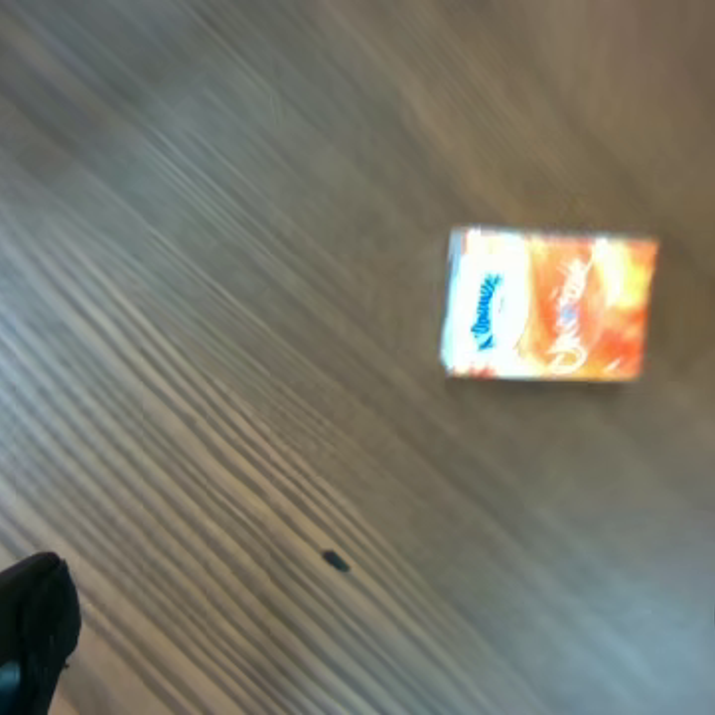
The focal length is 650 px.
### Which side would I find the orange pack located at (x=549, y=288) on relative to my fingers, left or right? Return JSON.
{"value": "right"}

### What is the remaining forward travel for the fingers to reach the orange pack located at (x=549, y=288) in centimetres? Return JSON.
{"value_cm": 14.8}

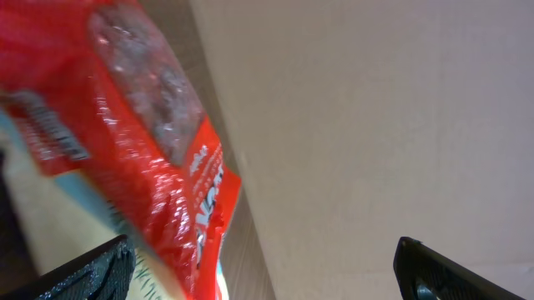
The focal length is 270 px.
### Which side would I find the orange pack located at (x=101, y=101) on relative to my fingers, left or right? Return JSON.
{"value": "left"}

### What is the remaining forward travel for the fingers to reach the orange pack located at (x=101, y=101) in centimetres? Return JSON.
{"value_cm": 4.1}

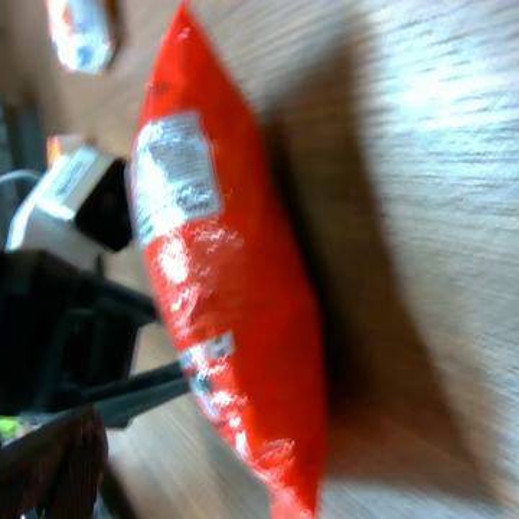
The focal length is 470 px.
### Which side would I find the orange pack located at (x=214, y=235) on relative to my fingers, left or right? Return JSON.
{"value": "left"}

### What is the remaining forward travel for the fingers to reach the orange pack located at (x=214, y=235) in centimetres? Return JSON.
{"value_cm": 4.6}

